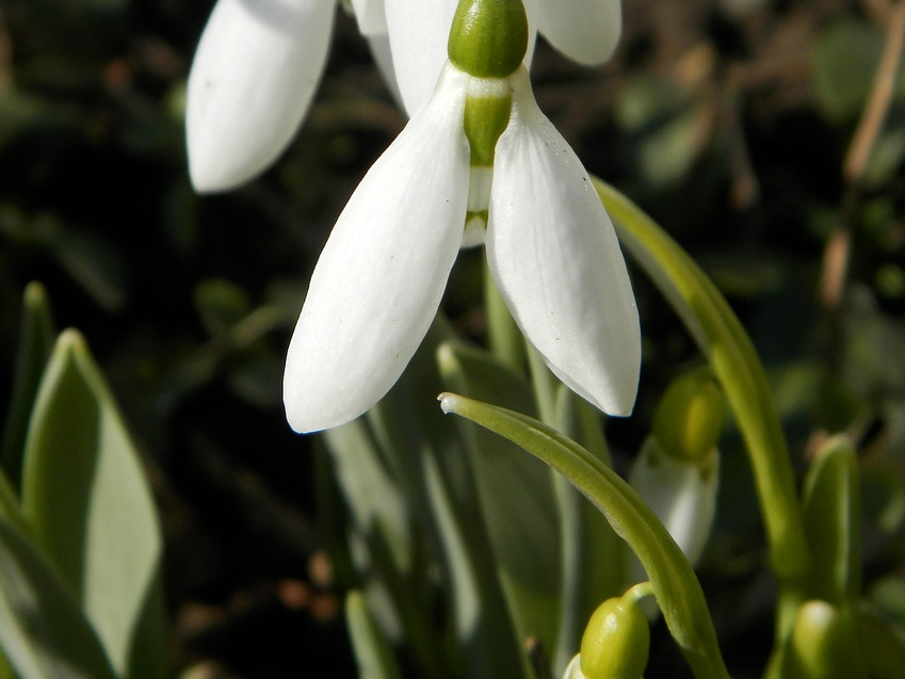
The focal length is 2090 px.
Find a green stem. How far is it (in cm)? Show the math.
Location: (736, 387)
Edges: (597, 178), (805, 596)
Span in pixels = √((805 − 597)² + (596 − 178)²) = 467 px
Real span ≈ 3.1 cm
Distance = focal length × real span / span in pixels = 2090 × 3.1 / 467 = 13.9 cm
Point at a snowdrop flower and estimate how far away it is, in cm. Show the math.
Location: (456, 207)
Edges: (337, 424), (521, 2)
Span in pixels = √((521 − 337)² + (424 − 2)²) = 460 px
Real span ≈ 2.6 cm
Distance = focal length × real span / span in pixels = 2090 × 2.6 / 460 = 11.8 cm
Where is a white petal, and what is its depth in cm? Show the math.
Location: (383, 270)
Edges: (308, 431), (464, 76)
Span in pixels = √((464 − 308)² + (431 − 76)²) = 388 px
Real span ≈ 2.2 cm
Distance = focal length × real span / span in pixels = 2090 × 2.2 / 388 = 11.9 cm
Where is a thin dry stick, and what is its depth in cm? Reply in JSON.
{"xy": [894, 54], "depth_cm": 20.2}
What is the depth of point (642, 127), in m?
0.23
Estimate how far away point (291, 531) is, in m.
0.21
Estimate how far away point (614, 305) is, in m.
0.12
